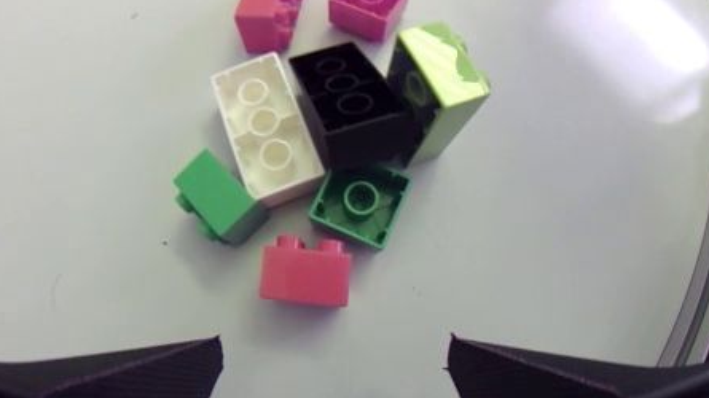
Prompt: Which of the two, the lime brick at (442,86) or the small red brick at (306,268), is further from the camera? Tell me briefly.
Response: The small red brick is deeper.

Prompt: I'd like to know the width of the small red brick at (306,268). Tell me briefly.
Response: I'd put it at 2.0 centimeters.

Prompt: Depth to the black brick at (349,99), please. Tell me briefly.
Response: That's 12.7 centimeters.

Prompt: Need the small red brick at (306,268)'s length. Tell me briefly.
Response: About 3.2 centimeters, I think.

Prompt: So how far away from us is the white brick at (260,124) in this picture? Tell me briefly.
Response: Maybe 14.1 centimeters.

